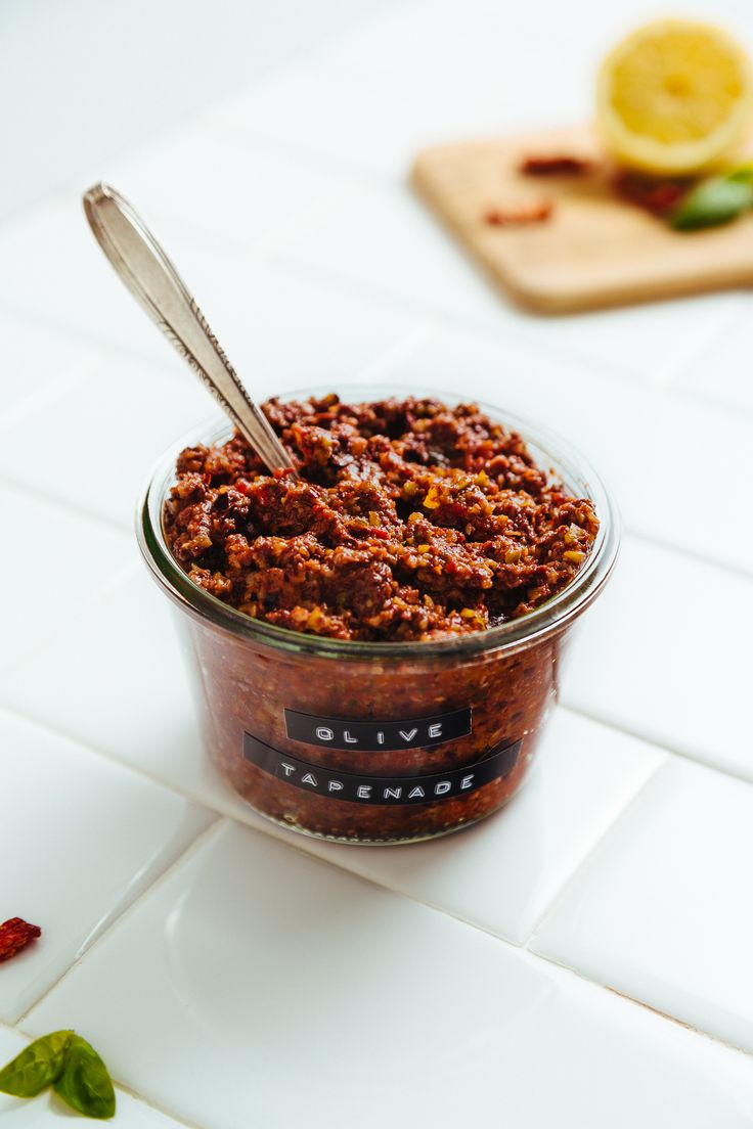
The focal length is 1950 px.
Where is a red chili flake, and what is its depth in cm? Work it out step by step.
Pixel: (555, 166)
Edges: (519, 166), (591, 165)
Apparent span = √((591 − 519)² + (166 − 165)²) = 72 px
Physical span ≈ 2.9 cm
Distance = focal length × physical span ÷ apparent span = 1950 × 2.9 ÷ 72 = 78.5 cm
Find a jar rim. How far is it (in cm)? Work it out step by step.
Pixel: (381, 650)
Edges: (140, 549), (618, 545)
Apparent span = √((618 − 140)² + (549 − 545)²) = 478 px
Physical span ≈ 10.8 cm
Distance = focal length × physical span ÷ apparent span = 1950 × 10.8 ÷ 478 = 44.1 cm
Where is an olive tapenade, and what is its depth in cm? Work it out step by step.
Pixel: (379, 608)
Edges: (335, 836), (415, 399)
Apparent span = √((415 − 335)² + (836 − 399)²) = 444 px
Physical span ≈ 10.2 cm
Distance = focal length × physical span ÷ apparent span = 1950 × 10.2 ÷ 444 = 44.8 cm
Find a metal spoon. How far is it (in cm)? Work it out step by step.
Pixel: (176, 313)
Edges: (90, 188), (282, 466)
Apparent span = √((282 − 90)² + (466 − 188)²) = 338 px
Physical span ≈ 7.6 cm
Distance = focal length × physical span ÷ apparent span = 1950 × 7.6 ÷ 338 = 43.8 cm
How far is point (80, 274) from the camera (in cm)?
70.7
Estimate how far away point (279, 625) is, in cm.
42.9
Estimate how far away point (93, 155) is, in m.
0.803
